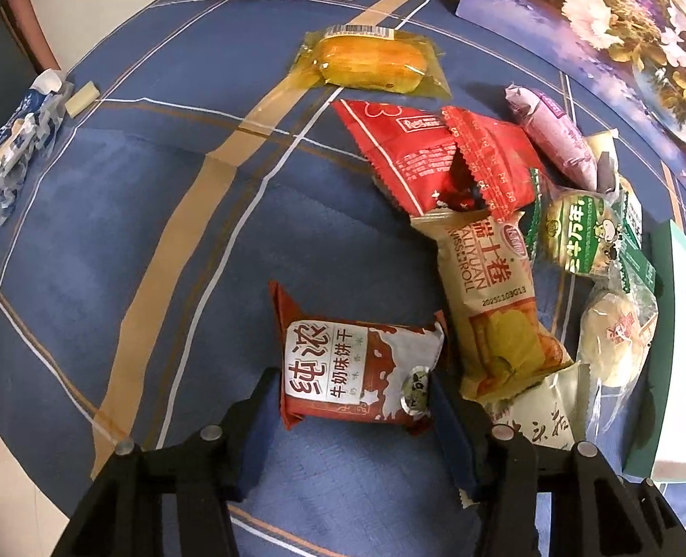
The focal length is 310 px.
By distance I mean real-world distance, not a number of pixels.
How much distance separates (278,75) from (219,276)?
0.166 meters

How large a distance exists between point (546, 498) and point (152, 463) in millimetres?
207

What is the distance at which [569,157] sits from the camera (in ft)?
0.522

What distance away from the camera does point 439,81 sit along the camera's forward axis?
6.84 inches

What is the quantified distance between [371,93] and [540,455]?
0.760 feet

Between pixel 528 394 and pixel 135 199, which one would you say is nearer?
pixel 528 394

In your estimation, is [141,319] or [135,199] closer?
[141,319]

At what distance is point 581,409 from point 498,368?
0.067 metres

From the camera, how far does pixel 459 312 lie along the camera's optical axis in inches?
5.03

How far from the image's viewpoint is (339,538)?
11.5 centimetres

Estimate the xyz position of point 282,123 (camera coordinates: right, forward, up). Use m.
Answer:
(-0.041, 0.182, 0.103)

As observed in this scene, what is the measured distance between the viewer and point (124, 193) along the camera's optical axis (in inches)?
6.43

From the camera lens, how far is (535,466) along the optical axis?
0.053 m

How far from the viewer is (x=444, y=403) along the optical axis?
0.089 m

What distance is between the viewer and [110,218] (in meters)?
0.158

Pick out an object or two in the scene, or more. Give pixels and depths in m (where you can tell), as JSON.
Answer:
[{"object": "blue plaid tablecloth", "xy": [155, 252], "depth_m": 0.153}, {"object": "orange cake", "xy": [374, 60], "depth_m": 0.166}, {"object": "blue-white wrapper", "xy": [21, 137]}]

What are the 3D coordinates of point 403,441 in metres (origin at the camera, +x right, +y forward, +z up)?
(0.029, 0.132, -0.079)

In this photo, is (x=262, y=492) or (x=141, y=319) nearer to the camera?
(x=262, y=492)
